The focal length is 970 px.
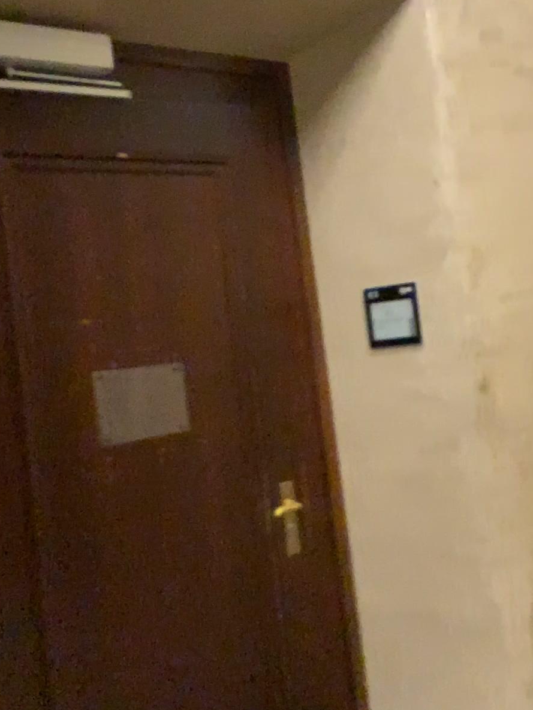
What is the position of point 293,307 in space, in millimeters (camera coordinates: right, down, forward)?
(95, -167, 3364)

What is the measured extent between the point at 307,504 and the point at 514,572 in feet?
2.36

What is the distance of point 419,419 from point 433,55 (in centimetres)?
117

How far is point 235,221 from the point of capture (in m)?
3.21

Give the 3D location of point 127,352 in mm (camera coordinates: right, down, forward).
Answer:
(-420, -9, 2935)

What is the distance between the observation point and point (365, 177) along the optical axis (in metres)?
3.21

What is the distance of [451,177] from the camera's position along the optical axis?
3032 millimetres

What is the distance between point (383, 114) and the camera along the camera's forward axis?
315 centimetres

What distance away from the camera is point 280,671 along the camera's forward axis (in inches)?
127

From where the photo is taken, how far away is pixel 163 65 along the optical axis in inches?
122

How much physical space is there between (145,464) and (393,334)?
0.91 metres

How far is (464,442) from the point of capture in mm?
3067

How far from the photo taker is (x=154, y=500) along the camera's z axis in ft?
9.73

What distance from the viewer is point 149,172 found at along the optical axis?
3025 millimetres

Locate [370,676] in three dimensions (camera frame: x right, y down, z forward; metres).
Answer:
(0.36, 1.11, 3.39)

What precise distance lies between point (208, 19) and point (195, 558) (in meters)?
1.68

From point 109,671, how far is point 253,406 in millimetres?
924
